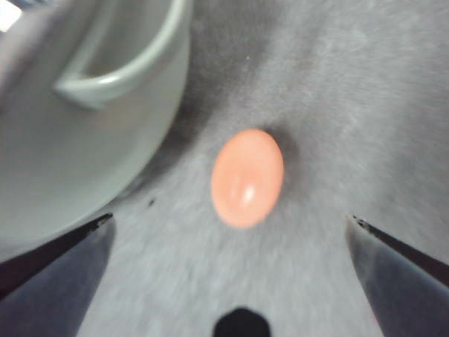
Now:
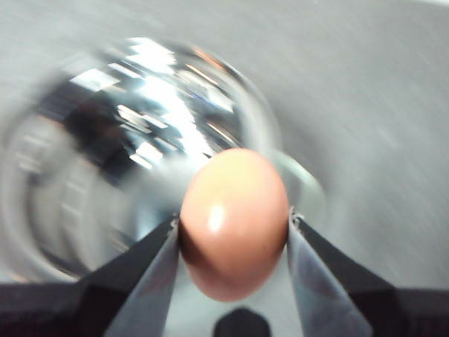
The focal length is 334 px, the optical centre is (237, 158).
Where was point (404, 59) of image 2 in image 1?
out of view
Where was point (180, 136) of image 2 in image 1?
out of view
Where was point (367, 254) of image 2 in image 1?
[315, 116]
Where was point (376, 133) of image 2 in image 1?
out of view
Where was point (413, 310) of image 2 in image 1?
on the gripper
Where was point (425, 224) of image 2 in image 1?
[403, 61]
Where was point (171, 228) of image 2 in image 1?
on the gripper
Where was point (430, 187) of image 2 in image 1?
[414, 4]
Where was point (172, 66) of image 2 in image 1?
out of view
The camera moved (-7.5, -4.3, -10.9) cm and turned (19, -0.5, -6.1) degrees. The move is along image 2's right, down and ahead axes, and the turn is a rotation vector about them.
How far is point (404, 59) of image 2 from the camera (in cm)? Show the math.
Match in image 1: out of view, so can't triangulate
Estimated depth ≈ 44.8 cm
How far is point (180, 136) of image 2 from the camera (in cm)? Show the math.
Match in image 1: out of view, so can't triangulate
Estimated depth ≈ 34.6 cm
